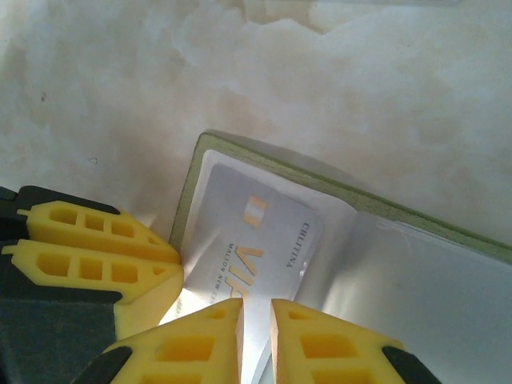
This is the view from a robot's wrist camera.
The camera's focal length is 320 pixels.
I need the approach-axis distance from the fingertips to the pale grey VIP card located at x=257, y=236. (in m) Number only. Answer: 0.042
